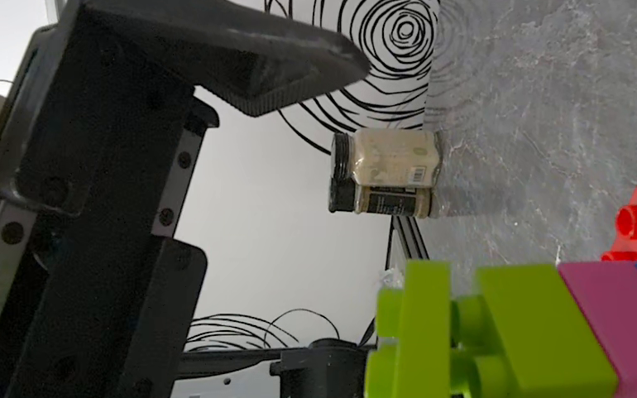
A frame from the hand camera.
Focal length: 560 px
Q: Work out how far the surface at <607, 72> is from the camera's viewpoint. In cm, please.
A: 25.7
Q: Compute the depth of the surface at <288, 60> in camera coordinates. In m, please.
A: 0.159
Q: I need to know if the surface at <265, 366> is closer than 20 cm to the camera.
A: No.
